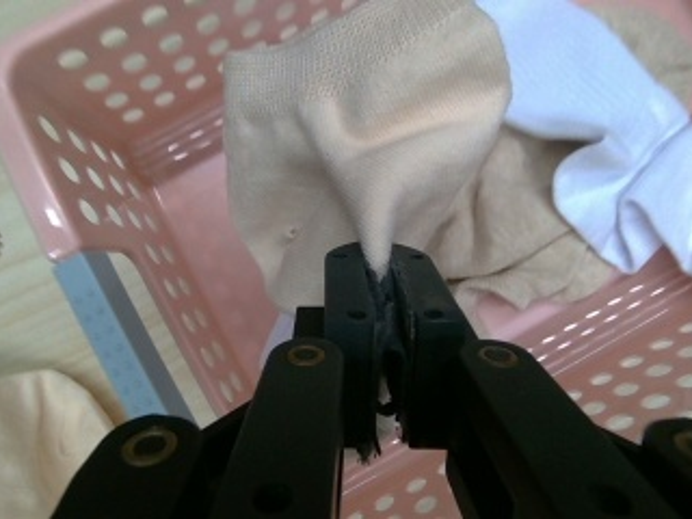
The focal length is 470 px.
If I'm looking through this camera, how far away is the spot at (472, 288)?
20 centimeters.

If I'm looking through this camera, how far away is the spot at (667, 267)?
22 centimeters.

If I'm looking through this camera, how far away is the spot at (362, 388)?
8 centimeters.

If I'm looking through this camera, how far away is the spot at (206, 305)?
21 centimeters.

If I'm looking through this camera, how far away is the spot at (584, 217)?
20 centimeters.

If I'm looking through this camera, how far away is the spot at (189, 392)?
22 centimeters.

